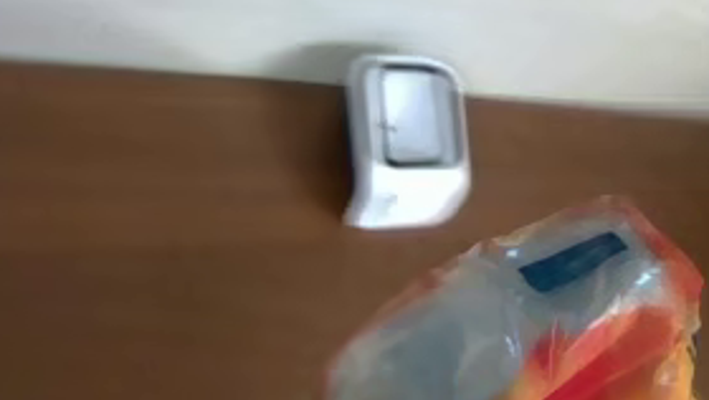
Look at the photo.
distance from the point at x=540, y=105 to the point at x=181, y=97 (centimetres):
36.0
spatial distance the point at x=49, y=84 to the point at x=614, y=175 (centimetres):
52.6
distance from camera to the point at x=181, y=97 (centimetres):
68.0
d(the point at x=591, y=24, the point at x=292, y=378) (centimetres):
40.1
